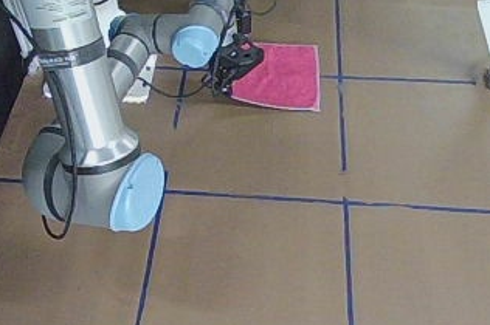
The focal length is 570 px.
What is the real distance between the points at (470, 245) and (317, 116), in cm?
46.0
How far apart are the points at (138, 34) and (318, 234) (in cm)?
53.2
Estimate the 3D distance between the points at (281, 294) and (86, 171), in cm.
48.6
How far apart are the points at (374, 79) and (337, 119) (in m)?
0.179
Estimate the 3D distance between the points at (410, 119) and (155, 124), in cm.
61.2
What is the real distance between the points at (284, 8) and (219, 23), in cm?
62.4
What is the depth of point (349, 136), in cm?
134.7
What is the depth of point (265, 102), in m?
1.403
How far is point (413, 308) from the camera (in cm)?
109.3
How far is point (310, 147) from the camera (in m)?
1.323
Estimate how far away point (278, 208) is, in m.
1.226
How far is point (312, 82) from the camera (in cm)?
144.5
